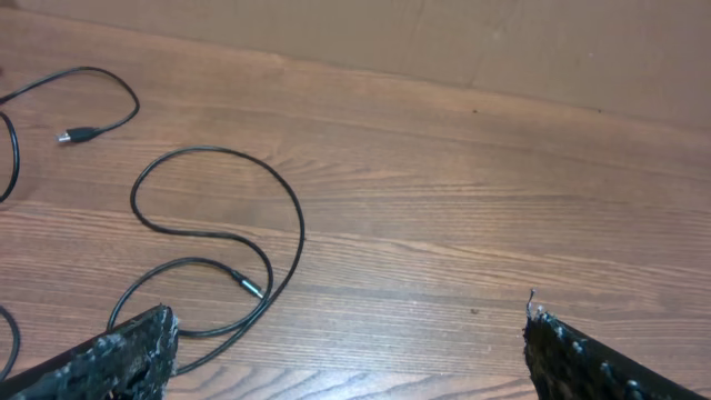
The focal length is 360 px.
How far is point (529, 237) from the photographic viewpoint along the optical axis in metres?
0.522

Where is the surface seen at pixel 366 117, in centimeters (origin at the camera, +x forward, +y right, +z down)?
(60.9, 1.5, -14.1)

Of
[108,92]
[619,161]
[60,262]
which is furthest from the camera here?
[619,161]

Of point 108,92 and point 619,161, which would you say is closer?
point 108,92

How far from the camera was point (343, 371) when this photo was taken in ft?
1.202

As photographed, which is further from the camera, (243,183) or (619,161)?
(619,161)

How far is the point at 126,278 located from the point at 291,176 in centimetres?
23.0

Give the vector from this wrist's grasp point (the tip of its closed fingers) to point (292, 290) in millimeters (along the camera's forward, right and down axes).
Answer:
(311, -71, 67)

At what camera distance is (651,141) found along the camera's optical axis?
29.19 inches

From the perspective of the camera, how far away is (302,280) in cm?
41.6

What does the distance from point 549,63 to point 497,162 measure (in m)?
0.255

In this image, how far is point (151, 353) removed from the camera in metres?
0.084

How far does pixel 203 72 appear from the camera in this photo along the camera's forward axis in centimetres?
59.6

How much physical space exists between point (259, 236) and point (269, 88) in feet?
0.941

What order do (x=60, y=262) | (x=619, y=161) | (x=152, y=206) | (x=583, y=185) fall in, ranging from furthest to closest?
(x=619, y=161) → (x=583, y=185) → (x=152, y=206) → (x=60, y=262)

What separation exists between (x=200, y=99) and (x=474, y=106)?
488 mm

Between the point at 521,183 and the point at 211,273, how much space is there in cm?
48.2

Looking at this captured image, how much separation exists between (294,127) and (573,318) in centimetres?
46.9

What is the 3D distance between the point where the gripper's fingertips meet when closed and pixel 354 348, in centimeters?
31.3

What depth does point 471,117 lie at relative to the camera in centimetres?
67.0

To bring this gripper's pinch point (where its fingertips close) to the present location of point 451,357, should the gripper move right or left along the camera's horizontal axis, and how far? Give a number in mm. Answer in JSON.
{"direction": "right", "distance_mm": 106}

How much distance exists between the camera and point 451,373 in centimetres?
38.6

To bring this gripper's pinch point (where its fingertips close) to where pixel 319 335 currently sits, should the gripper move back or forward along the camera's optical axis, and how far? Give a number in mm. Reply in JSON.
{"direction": "forward", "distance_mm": 288}

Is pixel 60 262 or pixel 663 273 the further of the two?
pixel 663 273

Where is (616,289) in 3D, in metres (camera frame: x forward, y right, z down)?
(0.496, 0.360, 0.123)

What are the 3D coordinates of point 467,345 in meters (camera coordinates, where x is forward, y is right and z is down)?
(0.408, 0.125, 0.164)

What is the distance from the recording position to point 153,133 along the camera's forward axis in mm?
500
